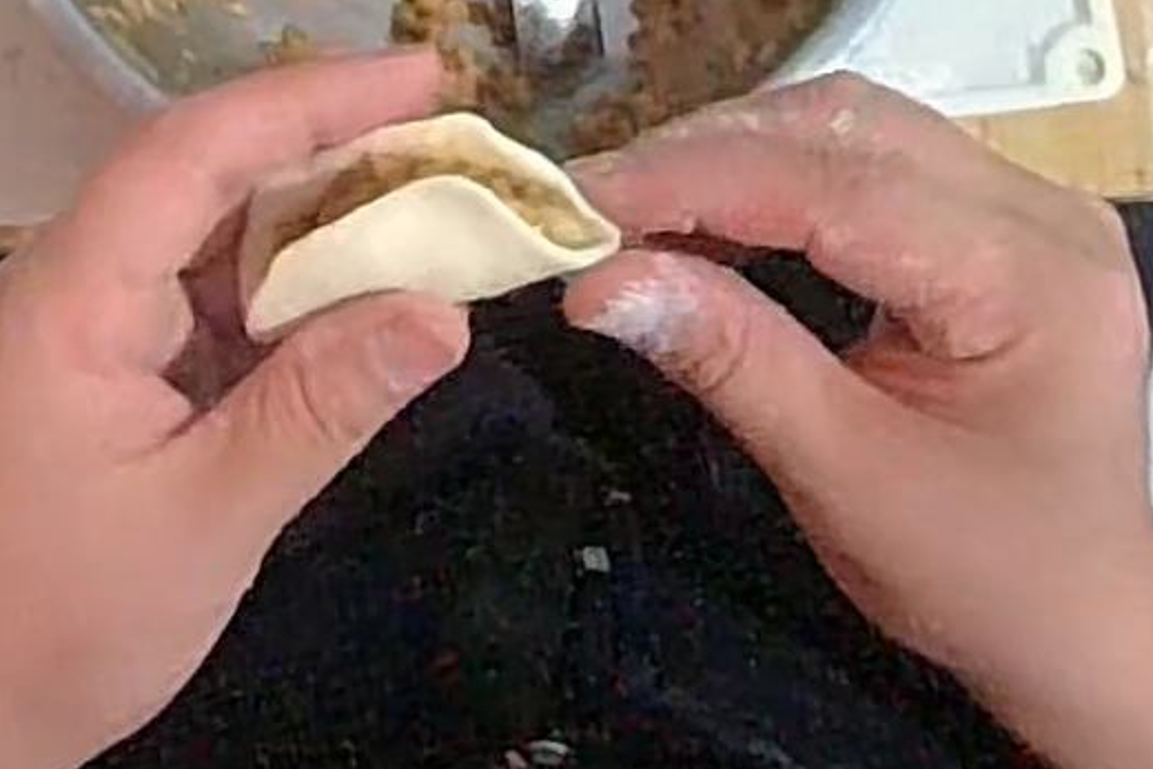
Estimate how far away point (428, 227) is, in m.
0.233
